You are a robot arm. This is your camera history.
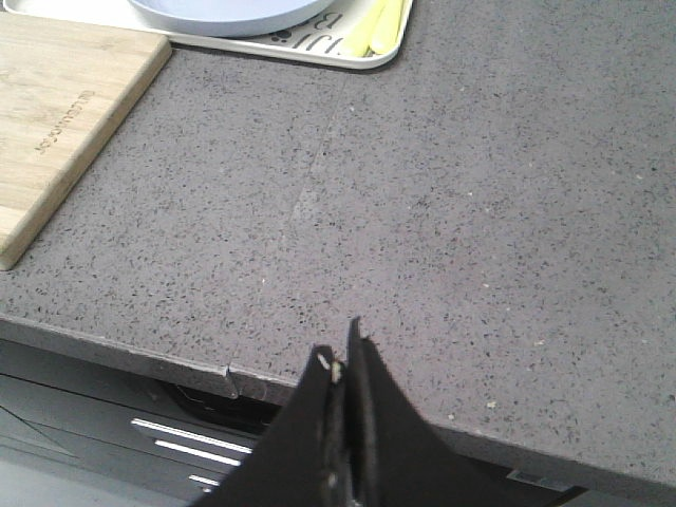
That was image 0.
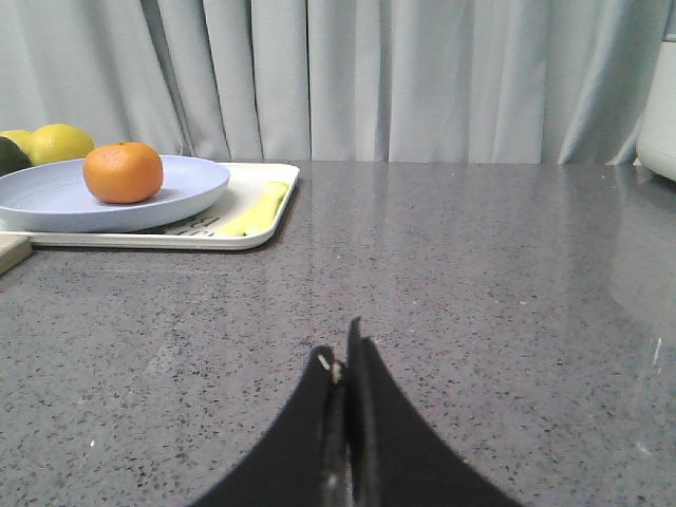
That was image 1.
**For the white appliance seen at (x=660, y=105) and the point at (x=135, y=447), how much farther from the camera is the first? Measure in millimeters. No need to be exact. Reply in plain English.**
Relative to the point at (x=135, y=447), the white appliance seen at (x=660, y=105) is further back by 378 mm.

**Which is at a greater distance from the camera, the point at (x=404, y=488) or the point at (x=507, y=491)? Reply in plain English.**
Of the two, the point at (x=404, y=488) and the point at (x=507, y=491), the farther is the point at (x=507, y=491).

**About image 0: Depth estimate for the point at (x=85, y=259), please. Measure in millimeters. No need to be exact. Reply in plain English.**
The depth of the point at (x=85, y=259) is 329 mm.

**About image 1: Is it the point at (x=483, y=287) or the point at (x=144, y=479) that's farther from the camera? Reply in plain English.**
Of the point at (x=483, y=287) and the point at (x=144, y=479), the one with the larger depth is the point at (x=483, y=287).

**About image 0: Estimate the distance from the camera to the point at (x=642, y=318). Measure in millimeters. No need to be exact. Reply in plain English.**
The point at (x=642, y=318) has a depth from the camera of 302 mm.

